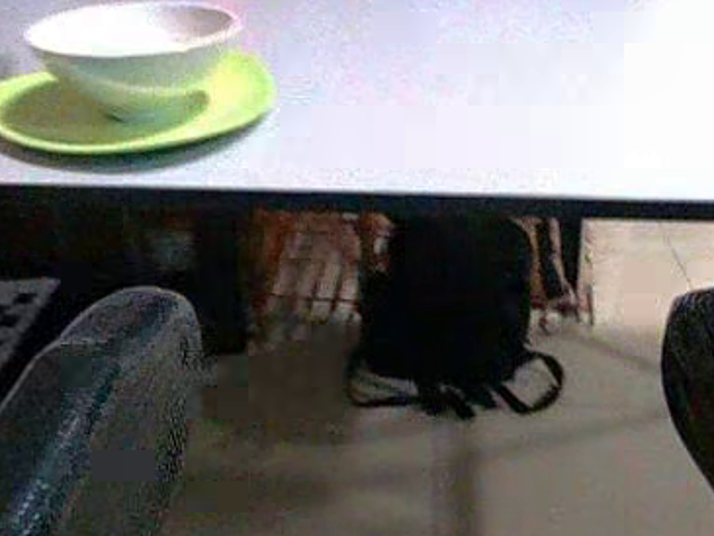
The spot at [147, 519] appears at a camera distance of 8.1 cm.
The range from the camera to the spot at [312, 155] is 49.9 cm.
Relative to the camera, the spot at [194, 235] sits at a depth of 134.2 cm.
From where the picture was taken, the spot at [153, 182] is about 47.4 cm away.
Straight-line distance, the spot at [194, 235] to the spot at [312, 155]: 87.8 cm.
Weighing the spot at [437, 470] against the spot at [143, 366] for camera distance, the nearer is the spot at [143, 366].
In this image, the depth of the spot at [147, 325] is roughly 8.5 cm.
